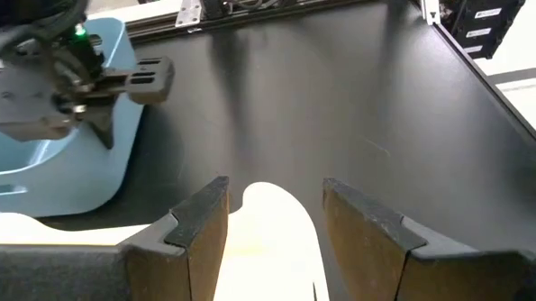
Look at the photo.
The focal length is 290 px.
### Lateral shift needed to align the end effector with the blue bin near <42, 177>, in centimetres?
Just about 21 cm left.

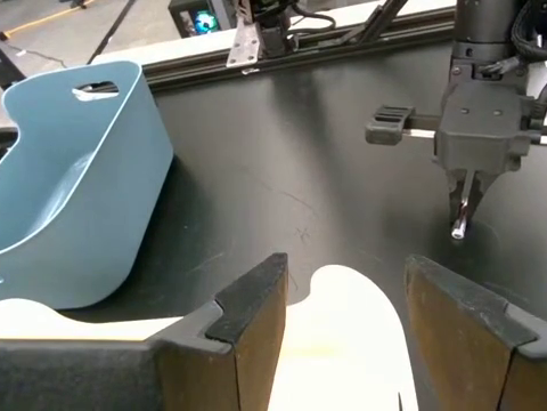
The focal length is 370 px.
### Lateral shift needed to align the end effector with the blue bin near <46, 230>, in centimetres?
Just about 21 cm left.

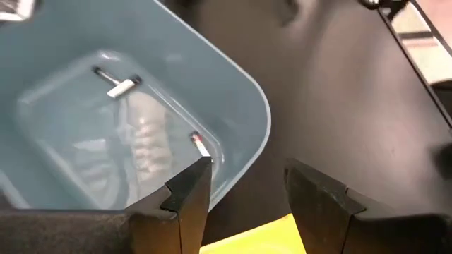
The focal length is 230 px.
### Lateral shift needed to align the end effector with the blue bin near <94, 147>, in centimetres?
Just about 16 cm left.

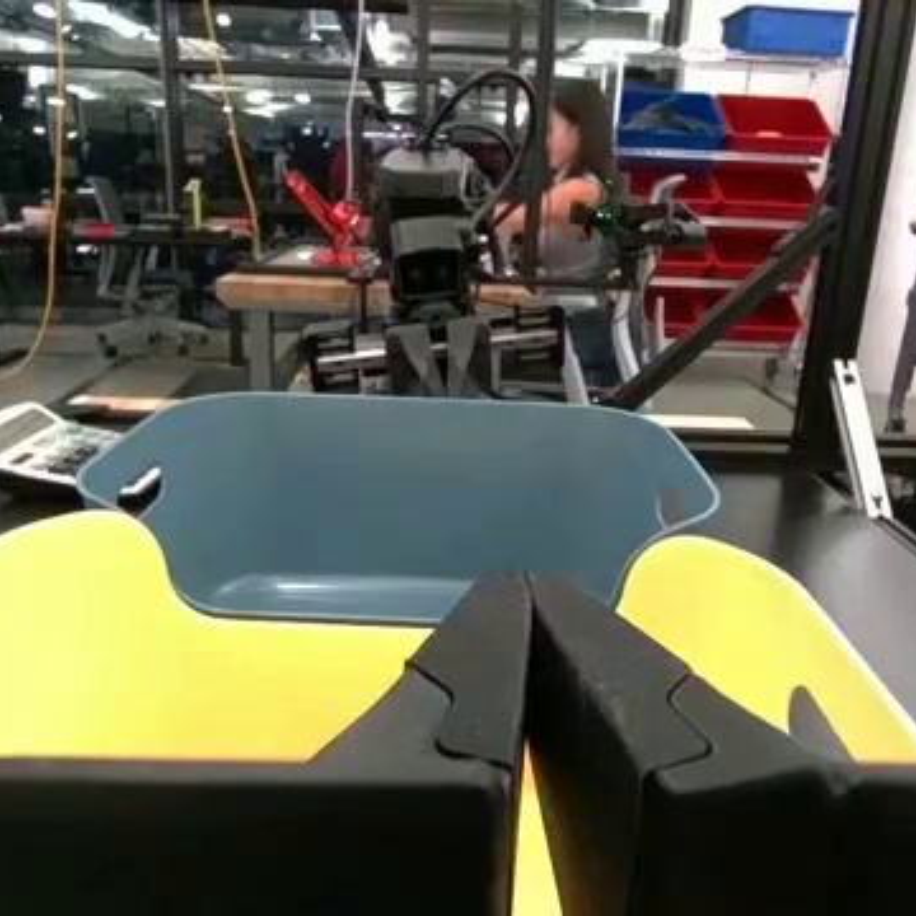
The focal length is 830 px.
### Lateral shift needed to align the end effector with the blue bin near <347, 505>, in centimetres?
Just about 8 cm left.

